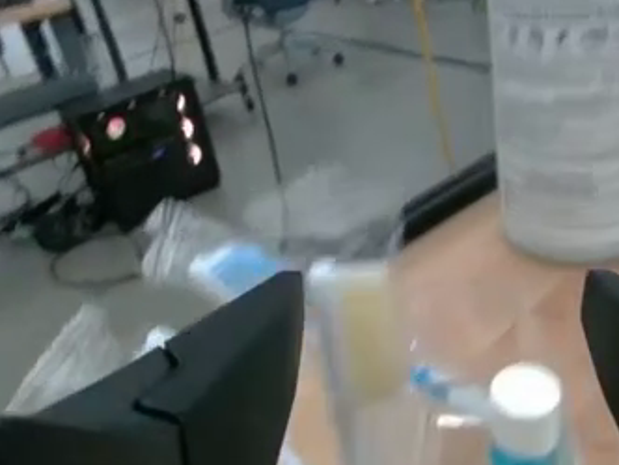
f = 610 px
Question: How far ahead of your fingertips is the brush tops @ (x=353, y=337), counting only the way the gripper faces in centimeters?
Answer: About 4.0 cm

Question: By how much, and which way, is the brush tops @ (x=353, y=337) off to the side of the gripper in centimeters?
Answer: Left: 1.9 cm

Question: Looking through the wrist camera, do I go up or down to face the brush tops @ (x=353, y=337) head-on?
Answer: Down

